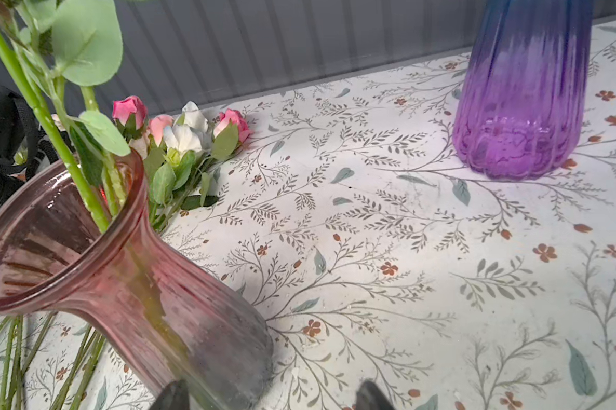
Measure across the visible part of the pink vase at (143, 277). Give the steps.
Real size ≈ 21.1 cm
Edge pixels: (5, 203), (272, 347)
Size in pixels = √((272 − 5)² + (347 − 203)²) = 303 px
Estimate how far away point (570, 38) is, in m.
0.26
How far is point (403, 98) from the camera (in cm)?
48.4
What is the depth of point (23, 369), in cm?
39.7
